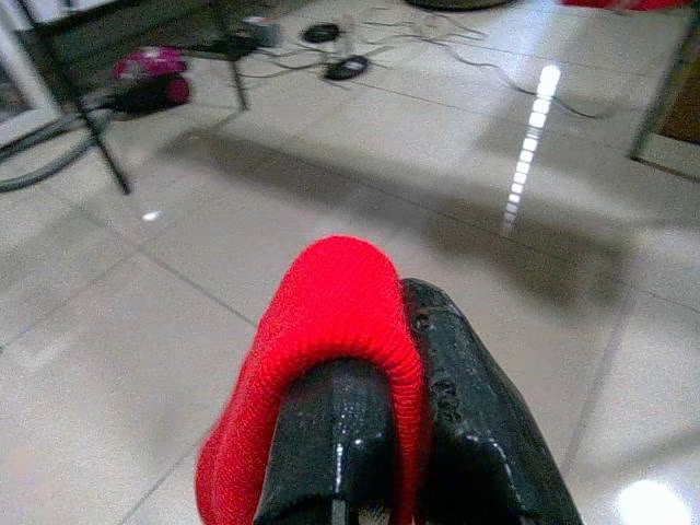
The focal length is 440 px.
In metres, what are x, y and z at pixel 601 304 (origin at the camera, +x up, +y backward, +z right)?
(-0.094, -0.898, 0.513)

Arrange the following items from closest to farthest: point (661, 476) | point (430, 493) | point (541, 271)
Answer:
point (430, 493)
point (661, 476)
point (541, 271)

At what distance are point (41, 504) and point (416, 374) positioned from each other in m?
0.97

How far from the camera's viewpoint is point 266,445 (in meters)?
0.07

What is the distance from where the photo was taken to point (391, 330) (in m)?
0.06

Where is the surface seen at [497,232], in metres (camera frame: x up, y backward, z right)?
(0.062, -1.049, 0.350)

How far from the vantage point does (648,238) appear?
0.99 meters

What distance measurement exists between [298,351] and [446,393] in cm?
2.1

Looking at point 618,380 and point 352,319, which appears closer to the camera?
point 352,319

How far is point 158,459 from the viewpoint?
786 millimetres

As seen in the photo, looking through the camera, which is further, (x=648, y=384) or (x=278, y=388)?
(x=648, y=384)

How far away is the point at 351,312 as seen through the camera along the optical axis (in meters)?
0.06

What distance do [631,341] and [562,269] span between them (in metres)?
0.20

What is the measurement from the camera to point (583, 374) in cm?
81.2

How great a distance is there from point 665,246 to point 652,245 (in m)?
0.03

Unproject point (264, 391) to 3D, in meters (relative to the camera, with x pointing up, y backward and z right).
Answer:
(-0.019, -0.063, -0.012)

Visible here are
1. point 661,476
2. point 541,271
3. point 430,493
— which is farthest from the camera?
point 541,271

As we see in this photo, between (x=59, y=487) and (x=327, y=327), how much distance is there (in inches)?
37.61

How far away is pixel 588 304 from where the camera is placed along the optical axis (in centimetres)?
90.0

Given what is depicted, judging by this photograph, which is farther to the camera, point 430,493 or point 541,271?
point 541,271

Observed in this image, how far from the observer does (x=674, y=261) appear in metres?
0.95

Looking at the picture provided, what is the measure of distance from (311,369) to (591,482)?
32.32 inches

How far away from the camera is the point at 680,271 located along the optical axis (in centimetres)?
93.1
